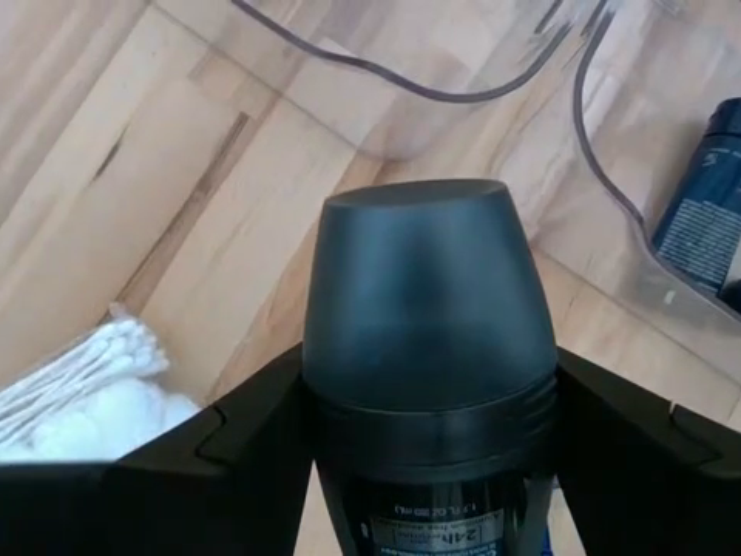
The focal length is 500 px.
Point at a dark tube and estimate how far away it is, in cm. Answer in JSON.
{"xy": [429, 334], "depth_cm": 7.6}
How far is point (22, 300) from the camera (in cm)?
21.1
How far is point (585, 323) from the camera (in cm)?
24.4
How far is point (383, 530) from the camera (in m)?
0.08
